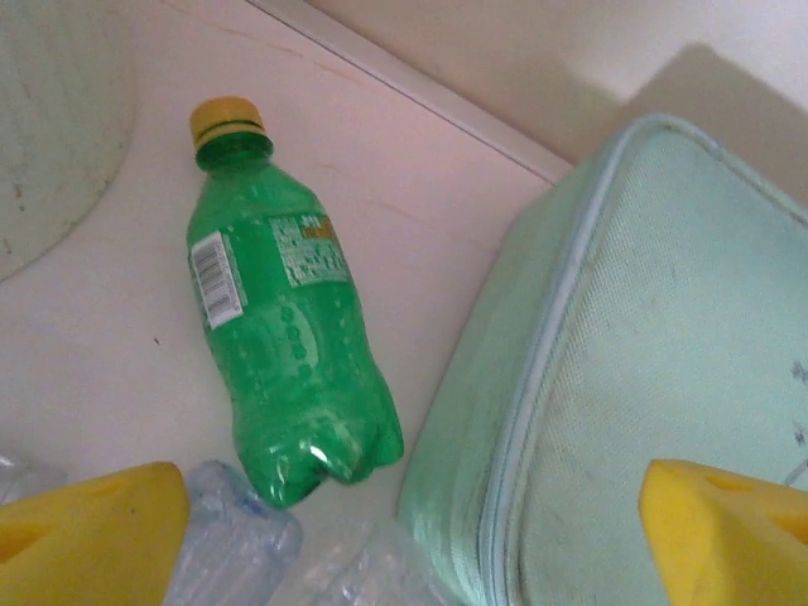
Hey, quick one: is the yellow cap located at (220,116) or the green Sprite bottle closer to the gripper's fingertips?
green Sprite bottle

To place the green Sprite bottle at the mint green case located at (635,333), which direction across the image would it travel, left or right?
right

In the image, does the mint green case located at (635,333) appear up or down from the yellow cap located at (220,116)?
down

